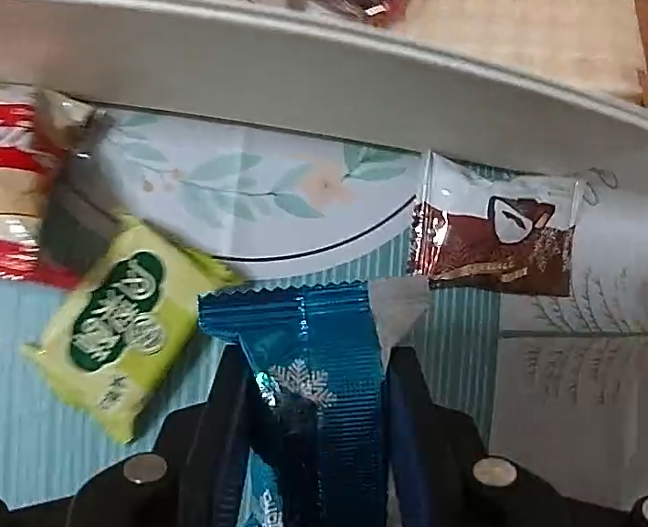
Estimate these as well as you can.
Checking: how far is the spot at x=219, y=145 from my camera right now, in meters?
It's 0.204m away.
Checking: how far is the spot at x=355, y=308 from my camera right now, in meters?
It's 0.117m away.
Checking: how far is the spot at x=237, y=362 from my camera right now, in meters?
It's 0.111m away.
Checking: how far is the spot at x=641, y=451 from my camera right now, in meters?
It's 0.238m away.
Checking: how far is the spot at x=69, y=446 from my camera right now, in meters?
It's 0.177m away.
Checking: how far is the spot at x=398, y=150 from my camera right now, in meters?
It's 0.221m away.
